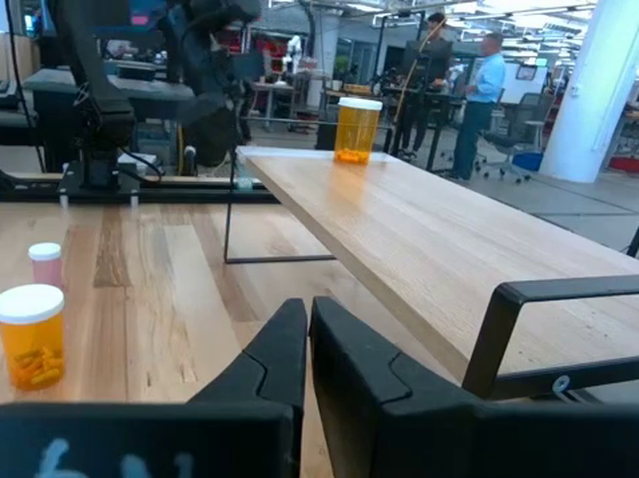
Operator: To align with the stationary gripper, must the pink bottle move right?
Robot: Yes
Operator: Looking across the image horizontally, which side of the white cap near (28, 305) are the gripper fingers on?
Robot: right
